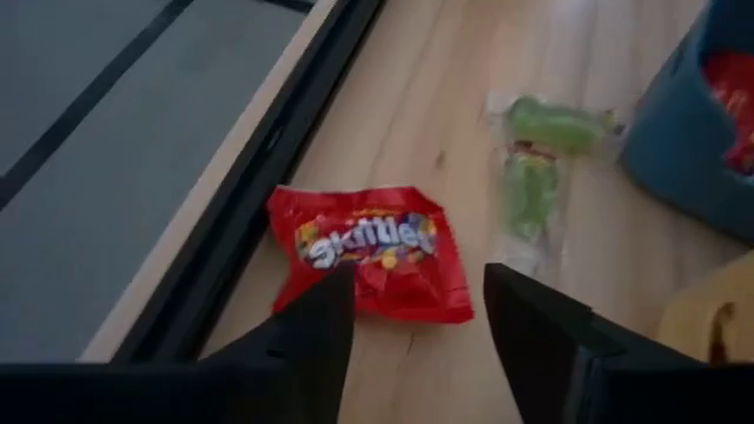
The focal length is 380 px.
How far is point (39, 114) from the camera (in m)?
1.031
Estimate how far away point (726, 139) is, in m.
0.154
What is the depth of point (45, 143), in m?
0.987
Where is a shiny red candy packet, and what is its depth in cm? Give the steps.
Pixel: (378, 229)
Endpoints: (286, 253), (457, 255)
Size in pixels = √((457 − 286)² + (255 − 253)²) = 171 px
Actual size ≈ 6.9 cm
Depth = focal length × actual size ÷ size in pixels = 380 × 6.9 ÷ 171 = 15.3 cm
